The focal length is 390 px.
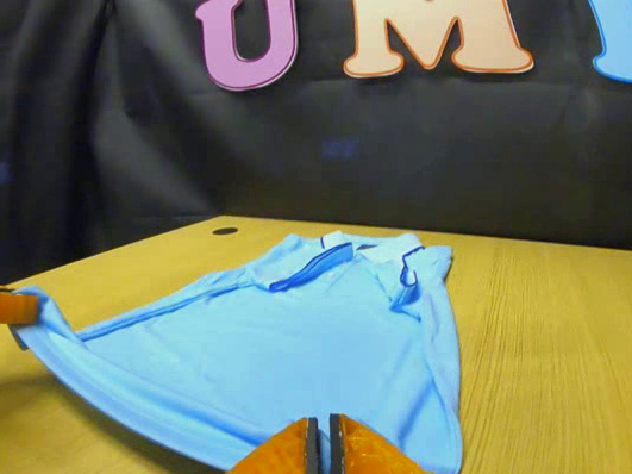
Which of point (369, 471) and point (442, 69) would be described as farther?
point (442, 69)

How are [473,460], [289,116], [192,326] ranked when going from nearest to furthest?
1. [473,460]
2. [192,326]
3. [289,116]

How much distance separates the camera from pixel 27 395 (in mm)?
233

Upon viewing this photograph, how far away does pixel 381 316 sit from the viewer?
0.372 m

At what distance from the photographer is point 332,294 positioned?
0.432 m

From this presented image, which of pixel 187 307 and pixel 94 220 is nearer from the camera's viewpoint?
pixel 187 307

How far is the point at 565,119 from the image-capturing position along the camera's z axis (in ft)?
1.766

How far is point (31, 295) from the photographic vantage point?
0.823 feet

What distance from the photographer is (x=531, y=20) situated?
0.506 meters

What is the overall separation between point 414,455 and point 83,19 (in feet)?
4.175

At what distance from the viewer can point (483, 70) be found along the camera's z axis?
58.0 centimetres

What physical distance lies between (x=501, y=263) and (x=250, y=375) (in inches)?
15.49

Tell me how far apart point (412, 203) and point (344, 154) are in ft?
0.565

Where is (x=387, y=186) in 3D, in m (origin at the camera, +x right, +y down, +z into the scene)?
(0.139, -0.113, 0.730)

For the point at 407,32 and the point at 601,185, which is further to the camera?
the point at 407,32

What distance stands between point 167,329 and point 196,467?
0.203 metres

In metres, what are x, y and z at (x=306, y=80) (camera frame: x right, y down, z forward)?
(-0.020, -0.362, 0.720)

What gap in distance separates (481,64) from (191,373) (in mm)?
692

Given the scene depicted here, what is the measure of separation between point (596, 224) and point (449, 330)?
1.571 feet

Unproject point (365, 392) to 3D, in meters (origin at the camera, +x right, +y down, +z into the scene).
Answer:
(0.036, 0.128, 0.256)

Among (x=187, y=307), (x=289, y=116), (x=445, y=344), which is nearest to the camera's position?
(x=445, y=344)

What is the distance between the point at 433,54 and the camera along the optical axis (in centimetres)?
60.8

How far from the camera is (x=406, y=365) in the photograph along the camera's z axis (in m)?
0.285
